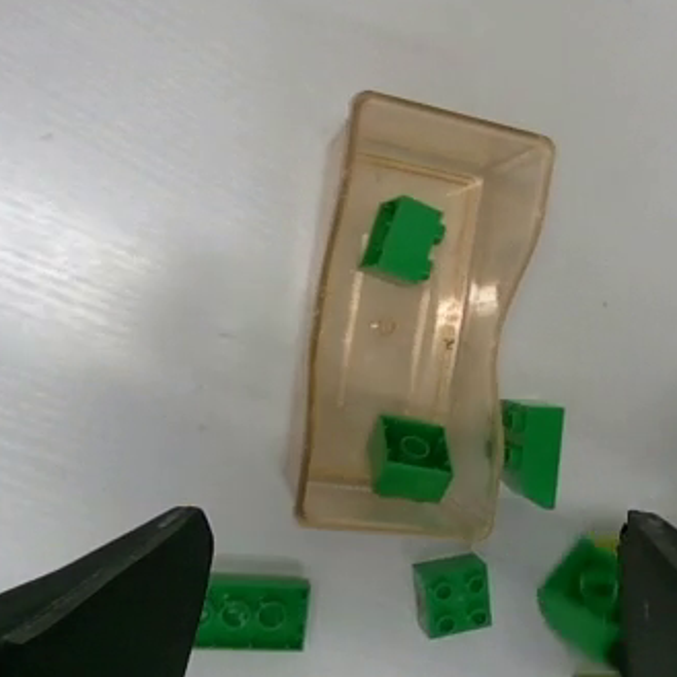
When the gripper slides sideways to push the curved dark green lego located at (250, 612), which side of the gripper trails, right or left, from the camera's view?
right
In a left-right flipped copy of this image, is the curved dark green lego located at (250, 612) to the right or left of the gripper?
right
